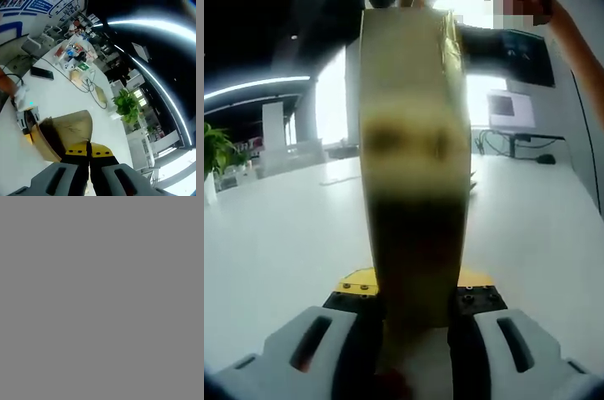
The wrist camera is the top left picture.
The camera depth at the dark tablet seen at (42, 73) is 42 cm.
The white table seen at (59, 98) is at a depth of 47 cm.
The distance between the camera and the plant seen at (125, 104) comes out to 79 cm.
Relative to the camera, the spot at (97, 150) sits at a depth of 8 cm.
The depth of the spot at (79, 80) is 70 cm.
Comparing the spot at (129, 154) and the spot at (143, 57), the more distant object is the spot at (143, 57).
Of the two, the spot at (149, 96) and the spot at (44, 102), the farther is the spot at (149, 96).
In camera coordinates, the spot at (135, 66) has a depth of 538 cm.
